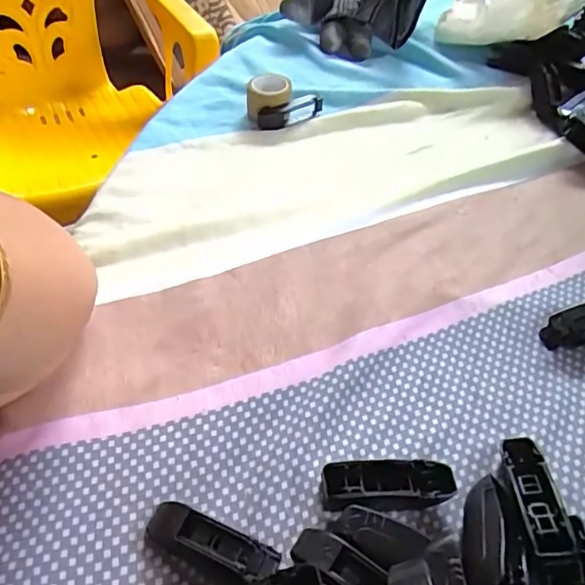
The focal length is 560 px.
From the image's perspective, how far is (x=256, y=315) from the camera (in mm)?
307

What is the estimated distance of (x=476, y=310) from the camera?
1.067ft

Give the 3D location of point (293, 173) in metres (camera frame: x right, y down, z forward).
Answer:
(0.001, -0.085, 0.400)

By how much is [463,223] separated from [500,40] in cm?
23.4

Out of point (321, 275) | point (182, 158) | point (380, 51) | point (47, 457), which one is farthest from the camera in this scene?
point (380, 51)

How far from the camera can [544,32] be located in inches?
19.29

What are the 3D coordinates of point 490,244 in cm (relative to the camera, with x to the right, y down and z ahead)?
(12.4, -3.0, 35.9)

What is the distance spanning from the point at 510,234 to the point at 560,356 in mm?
90

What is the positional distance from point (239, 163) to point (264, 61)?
0.544 ft

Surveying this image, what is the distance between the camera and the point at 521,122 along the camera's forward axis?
459 mm

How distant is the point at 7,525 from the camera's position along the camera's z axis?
0.235m

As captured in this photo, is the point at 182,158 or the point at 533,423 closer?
the point at 533,423

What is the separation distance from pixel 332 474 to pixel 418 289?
128 mm

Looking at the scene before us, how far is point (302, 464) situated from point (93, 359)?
0.118 metres

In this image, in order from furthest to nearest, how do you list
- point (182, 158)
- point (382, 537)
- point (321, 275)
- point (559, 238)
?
1. point (182, 158)
2. point (559, 238)
3. point (321, 275)
4. point (382, 537)

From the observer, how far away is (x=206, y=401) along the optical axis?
0.274 meters

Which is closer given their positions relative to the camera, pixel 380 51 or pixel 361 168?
pixel 361 168

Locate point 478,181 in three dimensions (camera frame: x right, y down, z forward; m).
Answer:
(0.127, -0.077, 0.390)

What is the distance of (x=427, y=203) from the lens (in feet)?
1.232

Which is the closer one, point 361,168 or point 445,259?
point 445,259

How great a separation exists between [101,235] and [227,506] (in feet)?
0.622

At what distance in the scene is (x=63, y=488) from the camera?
0.244m

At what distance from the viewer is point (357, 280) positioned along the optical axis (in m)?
0.328
